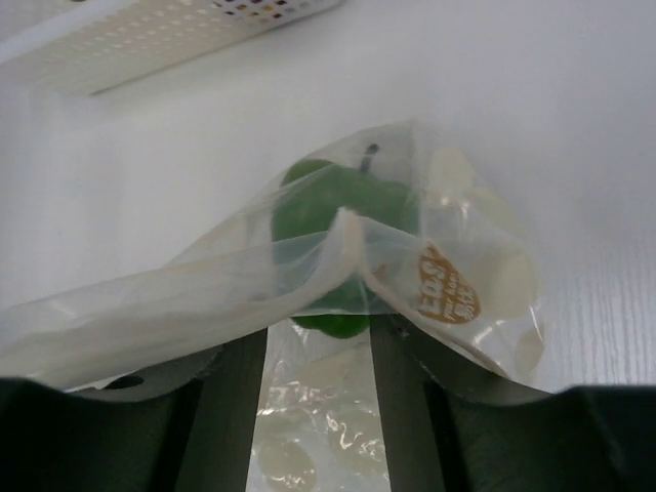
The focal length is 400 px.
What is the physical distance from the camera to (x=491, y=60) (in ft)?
0.752

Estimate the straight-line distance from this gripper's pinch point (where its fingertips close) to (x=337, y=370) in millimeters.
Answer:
104

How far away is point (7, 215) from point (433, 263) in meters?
0.425

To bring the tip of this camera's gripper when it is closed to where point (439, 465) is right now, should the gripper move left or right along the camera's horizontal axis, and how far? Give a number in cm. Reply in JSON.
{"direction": "right", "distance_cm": 2.2}

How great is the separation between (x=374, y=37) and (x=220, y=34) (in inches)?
4.14

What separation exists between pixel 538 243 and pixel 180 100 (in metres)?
0.282

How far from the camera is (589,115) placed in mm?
206

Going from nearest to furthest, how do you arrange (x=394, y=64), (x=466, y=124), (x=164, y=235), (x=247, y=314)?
(x=247, y=314), (x=466, y=124), (x=394, y=64), (x=164, y=235)

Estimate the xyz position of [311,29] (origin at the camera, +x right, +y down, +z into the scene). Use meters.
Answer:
(-0.012, -0.155, 0.280)

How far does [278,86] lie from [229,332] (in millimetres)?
229

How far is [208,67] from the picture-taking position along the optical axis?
31.5 centimetres

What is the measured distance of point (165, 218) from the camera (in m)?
0.316

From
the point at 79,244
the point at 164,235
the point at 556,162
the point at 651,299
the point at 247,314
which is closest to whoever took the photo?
the point at 247,314

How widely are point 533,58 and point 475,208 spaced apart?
88 mm

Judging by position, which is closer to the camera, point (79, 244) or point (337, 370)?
point (337, 370)

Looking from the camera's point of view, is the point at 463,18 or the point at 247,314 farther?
the point at 463,18

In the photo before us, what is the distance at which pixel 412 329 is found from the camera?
0.357ft

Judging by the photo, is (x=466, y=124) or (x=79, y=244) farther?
(x=79, y=244)

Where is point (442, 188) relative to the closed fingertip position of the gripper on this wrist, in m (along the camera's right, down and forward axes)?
(0.070, -0.056, 0.084)

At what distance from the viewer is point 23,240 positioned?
388mm

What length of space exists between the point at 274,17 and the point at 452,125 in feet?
0.456

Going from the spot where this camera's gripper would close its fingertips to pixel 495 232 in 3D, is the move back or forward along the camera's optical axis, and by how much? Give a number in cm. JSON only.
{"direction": "forward", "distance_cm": 7.3}

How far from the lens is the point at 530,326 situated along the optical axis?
0.209m

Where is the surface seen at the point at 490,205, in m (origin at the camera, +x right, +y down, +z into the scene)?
(0.091, -0.025, 0.223)

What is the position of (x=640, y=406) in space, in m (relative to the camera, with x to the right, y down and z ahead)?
(0.026, 0.013, 0.033)

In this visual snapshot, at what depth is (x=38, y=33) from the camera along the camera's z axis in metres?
0.238

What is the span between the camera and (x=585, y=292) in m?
0.198
